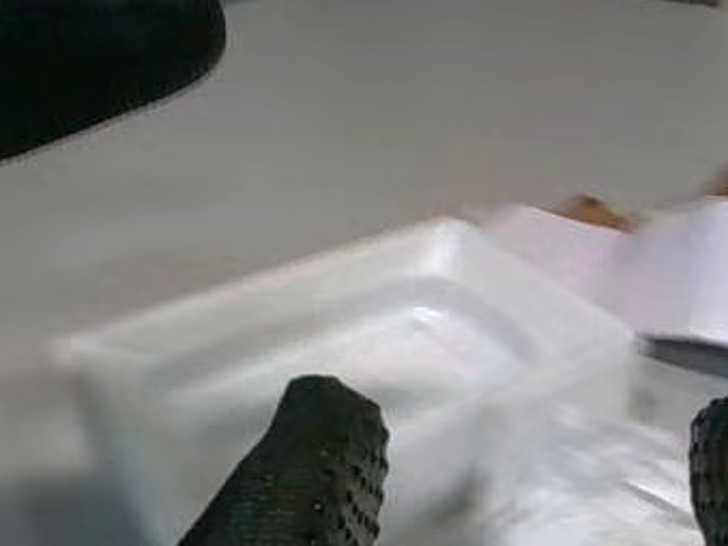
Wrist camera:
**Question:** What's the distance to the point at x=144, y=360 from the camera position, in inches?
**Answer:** 11.7 inches

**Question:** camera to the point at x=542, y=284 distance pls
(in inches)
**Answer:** 12.0 inches

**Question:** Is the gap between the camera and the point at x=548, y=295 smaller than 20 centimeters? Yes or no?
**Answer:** no

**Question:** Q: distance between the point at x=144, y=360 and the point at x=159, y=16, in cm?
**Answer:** 20.5 centimeters

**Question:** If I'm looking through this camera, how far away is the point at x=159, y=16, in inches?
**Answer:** 4.2 inches

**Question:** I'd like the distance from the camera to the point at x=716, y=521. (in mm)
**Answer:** 93 millimeters

